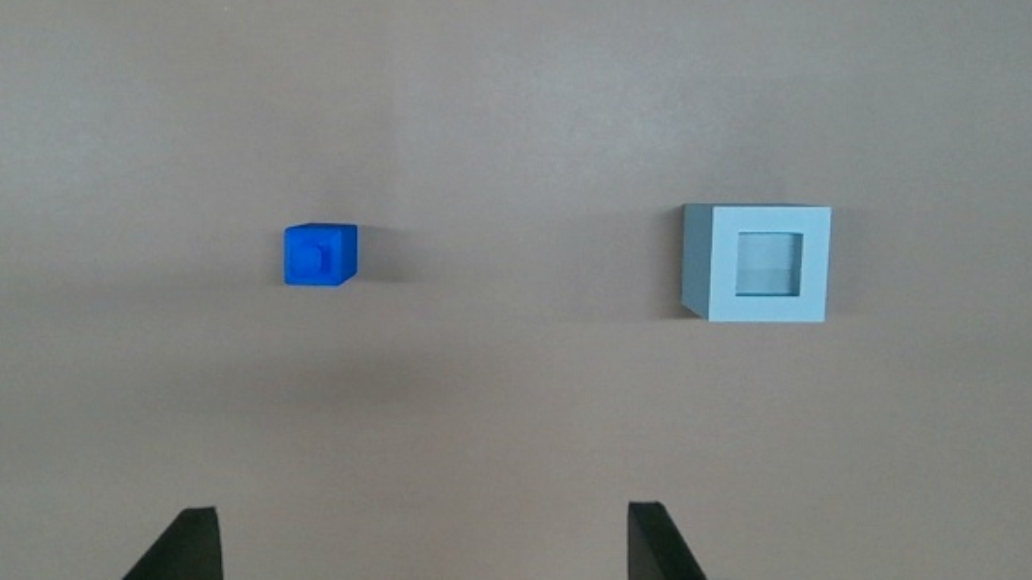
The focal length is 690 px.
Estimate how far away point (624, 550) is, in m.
0.644
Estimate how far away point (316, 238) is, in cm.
54.2
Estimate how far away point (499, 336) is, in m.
0.622
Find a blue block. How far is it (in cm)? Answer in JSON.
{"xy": [757, 261], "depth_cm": 53.9}
